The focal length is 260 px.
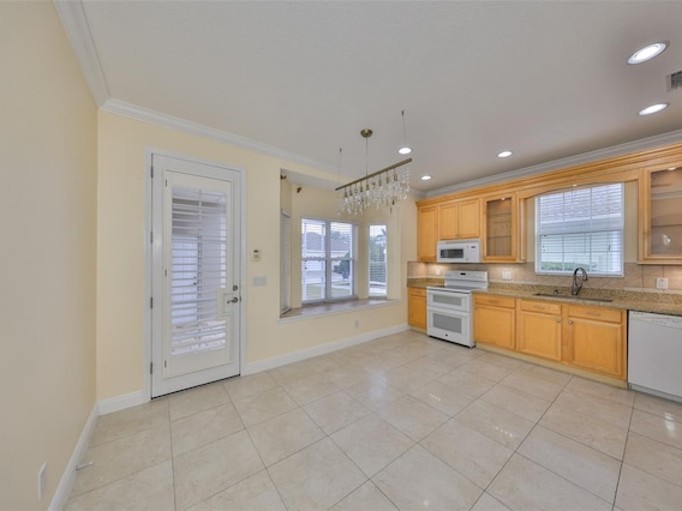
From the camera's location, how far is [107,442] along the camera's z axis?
2050mm

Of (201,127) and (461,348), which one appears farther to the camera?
(461,348)

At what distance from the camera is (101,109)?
240 centimetres

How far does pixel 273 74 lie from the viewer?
2004 millimetres

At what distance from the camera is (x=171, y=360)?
8.90ft

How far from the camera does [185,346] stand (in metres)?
2.78

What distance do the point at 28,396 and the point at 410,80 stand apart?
2882 mm

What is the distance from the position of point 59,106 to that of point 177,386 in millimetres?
2492

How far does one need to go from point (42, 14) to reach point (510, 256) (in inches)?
192

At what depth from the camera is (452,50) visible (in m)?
1.72

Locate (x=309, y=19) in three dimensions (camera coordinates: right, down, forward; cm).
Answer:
(-18, -137, 154)

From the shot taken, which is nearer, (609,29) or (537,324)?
(609,29)

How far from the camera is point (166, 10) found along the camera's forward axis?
1529 millimetres

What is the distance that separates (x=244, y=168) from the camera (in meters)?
3.11

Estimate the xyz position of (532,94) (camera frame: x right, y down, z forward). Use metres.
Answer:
(1.60, -1.34, 2.11)

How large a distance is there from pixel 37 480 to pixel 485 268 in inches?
198

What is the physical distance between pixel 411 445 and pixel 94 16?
135 inches

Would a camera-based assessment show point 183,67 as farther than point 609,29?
Yes

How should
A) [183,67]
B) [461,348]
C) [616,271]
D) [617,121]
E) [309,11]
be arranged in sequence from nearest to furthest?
[309,11] < [183,67] < [617,121] < [616,271] < [461,348]

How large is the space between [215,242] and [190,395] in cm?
157

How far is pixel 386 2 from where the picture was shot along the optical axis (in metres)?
1.43

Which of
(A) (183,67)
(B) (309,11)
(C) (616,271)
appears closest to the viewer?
(B) (309,11)

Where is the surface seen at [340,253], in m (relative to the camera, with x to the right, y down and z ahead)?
(0.01, -0.03, 4.84)
